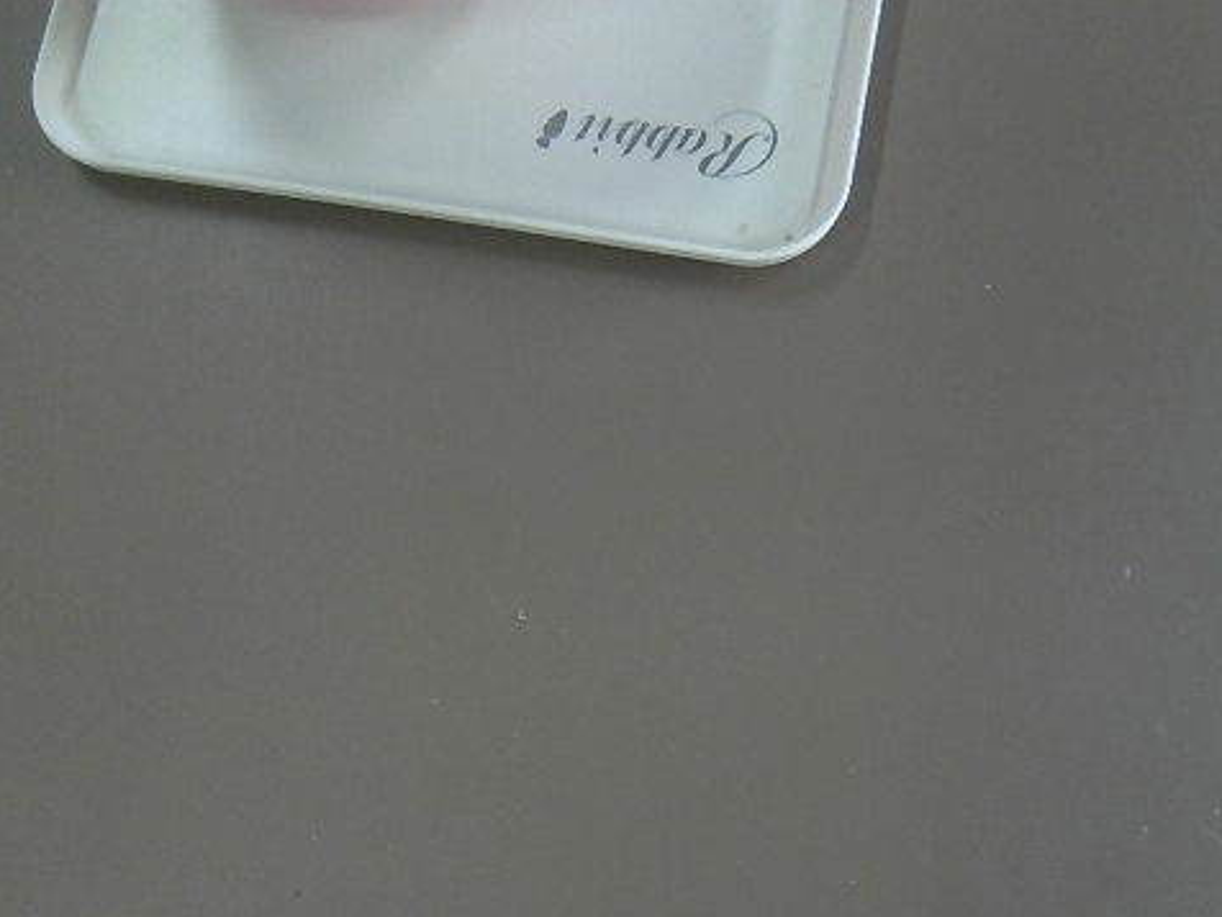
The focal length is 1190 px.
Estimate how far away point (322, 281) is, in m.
0.437
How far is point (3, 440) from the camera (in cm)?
43.4
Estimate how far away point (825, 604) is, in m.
0.413
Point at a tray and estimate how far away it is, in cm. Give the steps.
Location: (463, 114)
Opposite edges: (42, 132), (861, 132)
Size in pixels = 861 - 42 = 819 px
Physical size ≈ 30.1 cm
Depth = focal length * physical size / size in pixels = 1190 * 30.1 / 819 = 43.7 cm
